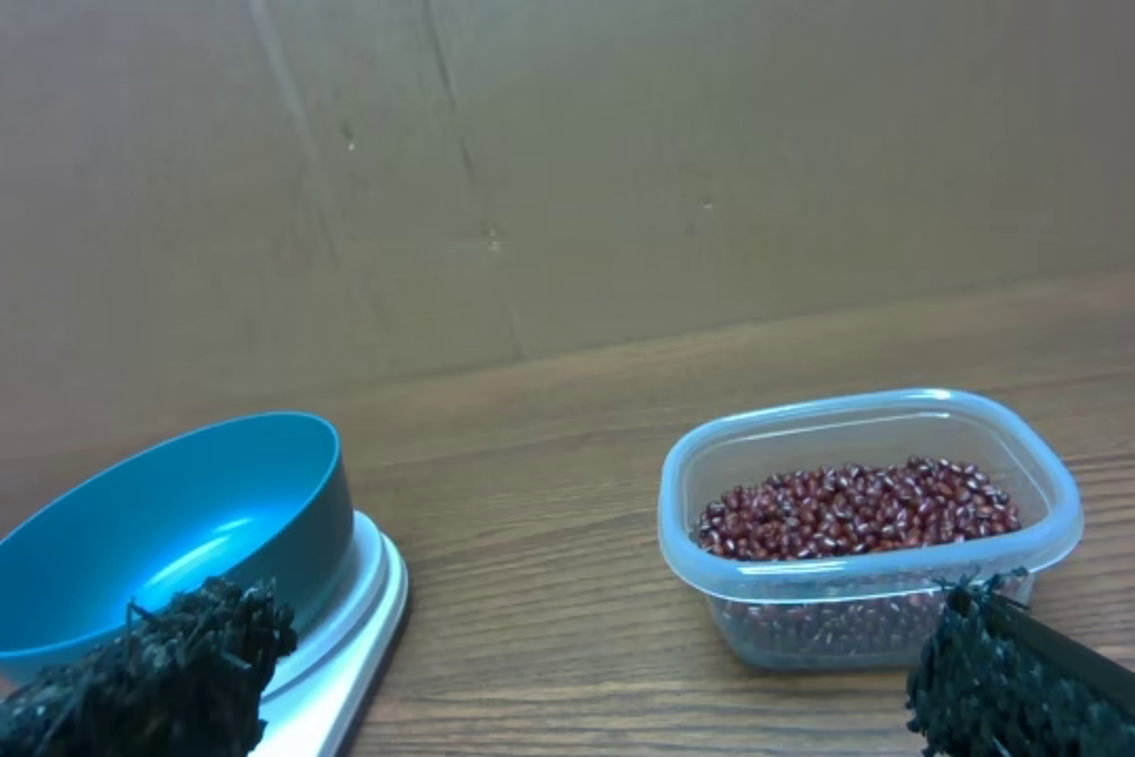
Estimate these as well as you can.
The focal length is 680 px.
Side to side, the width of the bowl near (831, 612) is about 150 mm.
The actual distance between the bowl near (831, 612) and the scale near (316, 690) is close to 228 mm.
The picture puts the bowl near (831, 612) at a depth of 251 mm.
